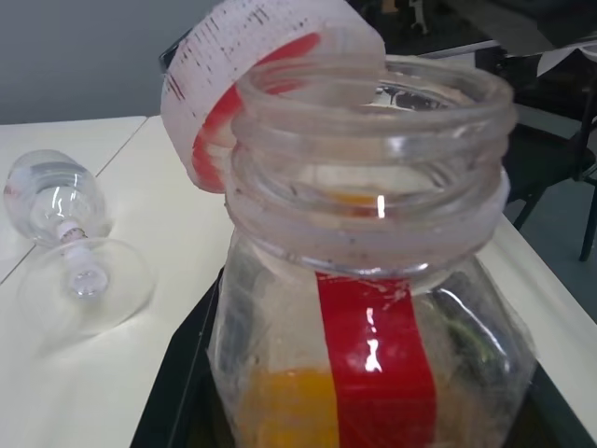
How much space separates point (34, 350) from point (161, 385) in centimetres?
22.3

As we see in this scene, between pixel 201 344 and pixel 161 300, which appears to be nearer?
pixel 201 344

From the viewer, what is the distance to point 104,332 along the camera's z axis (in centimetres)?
23.5

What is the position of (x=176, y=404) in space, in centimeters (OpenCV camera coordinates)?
(-1.9, 2.8, 5.8)

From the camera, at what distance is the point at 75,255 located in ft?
0.767

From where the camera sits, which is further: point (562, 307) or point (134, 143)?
point (134, 143)

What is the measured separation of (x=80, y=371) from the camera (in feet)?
0.706

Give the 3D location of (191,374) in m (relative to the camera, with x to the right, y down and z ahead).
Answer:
(-0.018, 0.025, 0.062)

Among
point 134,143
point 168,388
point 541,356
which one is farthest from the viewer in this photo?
point 134,143

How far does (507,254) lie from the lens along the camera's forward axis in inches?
11.16

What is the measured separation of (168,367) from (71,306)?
232 millimetres

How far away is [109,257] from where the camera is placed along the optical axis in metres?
0.285

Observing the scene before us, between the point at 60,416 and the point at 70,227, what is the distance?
130mm

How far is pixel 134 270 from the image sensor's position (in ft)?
0.908

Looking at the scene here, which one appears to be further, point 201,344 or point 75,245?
point 75,245

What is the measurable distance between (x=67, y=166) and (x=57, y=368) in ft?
0.537

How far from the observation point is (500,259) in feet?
0.918

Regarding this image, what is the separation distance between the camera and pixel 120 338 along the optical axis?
232 millimetres

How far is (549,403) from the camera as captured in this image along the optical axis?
0.061 m

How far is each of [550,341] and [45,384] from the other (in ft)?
0.986

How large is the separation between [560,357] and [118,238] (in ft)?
1.073

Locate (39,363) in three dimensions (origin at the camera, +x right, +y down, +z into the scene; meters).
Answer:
(-0.156, 0.083, 0.220)

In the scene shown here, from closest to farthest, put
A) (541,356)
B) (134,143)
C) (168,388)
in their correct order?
(168,388), (541,356), (134,143)
